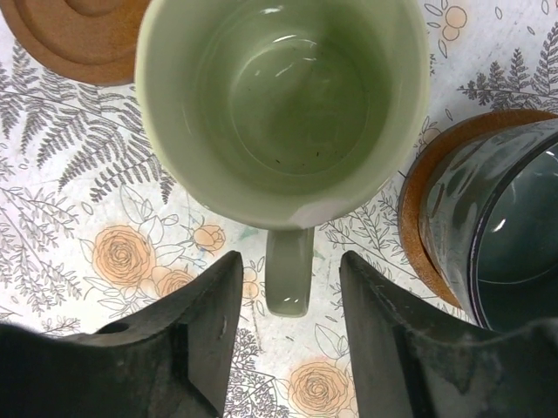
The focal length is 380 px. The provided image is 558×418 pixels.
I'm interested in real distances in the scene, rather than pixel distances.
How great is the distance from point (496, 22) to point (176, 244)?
0.210 metres

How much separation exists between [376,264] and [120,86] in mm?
177

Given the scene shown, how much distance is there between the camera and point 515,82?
0.188 metres

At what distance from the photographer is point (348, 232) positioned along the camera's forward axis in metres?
0.212

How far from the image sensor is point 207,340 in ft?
0.304

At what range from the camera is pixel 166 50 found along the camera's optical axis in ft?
0.352

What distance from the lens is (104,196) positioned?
22.9 centimetres

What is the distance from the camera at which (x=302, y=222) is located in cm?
11.3

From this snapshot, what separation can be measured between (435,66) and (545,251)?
11.0 cm

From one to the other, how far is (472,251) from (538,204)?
10.2 cm

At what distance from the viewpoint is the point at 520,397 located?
37 mm

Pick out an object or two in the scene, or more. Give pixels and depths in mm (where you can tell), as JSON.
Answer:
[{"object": "dark green cup", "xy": [547, 218], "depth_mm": 183}, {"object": "pale green cup", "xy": [286, 96]}, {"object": "coaster", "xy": [425, 171], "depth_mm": 193}]

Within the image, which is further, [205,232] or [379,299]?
[205,232]

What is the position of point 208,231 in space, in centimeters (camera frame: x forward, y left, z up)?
(22.4, 4.1, -1.3)

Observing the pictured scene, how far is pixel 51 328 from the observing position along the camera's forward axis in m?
0.250

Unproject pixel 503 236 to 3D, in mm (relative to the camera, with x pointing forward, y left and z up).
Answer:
(189, -116, -14)

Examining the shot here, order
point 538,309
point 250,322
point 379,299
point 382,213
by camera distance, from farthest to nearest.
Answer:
point 250,322 → point 382,213 → point 538,309 → point 379,299

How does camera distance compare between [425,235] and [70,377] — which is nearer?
[70,377]
